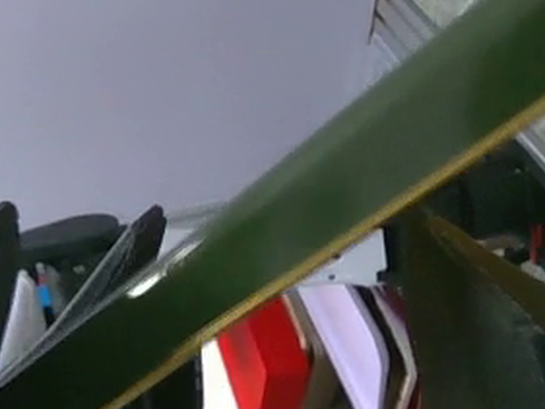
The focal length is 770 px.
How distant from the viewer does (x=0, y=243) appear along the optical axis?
0.433 ft

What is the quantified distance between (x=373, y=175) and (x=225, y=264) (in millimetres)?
25

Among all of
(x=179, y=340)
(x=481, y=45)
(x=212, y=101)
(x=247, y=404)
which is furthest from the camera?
(x=247, y=404)

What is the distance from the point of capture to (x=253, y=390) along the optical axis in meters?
1.233

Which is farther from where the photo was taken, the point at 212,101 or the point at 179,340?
the point at 212,101

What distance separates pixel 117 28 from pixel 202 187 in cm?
26.5

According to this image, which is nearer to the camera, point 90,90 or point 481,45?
point 481,45

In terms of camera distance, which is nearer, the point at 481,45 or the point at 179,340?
the point at 481,45

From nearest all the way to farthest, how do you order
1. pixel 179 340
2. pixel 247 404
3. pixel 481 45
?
pixel 481 45 → pixel 179 340 → pixel 247 404

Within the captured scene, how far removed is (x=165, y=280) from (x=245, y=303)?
0.012 m

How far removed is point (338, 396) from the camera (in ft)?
4.081

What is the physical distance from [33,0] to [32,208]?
27.5 centimetres

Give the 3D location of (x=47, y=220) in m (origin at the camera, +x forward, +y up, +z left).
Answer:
(0.901, -0.018, 0.268)

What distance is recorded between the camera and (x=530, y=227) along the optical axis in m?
0.650

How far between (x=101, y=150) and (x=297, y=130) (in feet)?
0.786

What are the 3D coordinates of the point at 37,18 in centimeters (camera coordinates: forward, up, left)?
(70.7, 17.8, 22.5)

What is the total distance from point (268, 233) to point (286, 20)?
734 mm

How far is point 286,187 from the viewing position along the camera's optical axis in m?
0.103

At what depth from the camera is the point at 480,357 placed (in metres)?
0.099

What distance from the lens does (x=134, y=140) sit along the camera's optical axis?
0.861 m

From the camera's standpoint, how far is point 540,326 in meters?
0.086

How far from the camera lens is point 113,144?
85.2cm

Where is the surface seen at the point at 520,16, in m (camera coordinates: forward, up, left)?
(0.088, 0.022, -0.029)
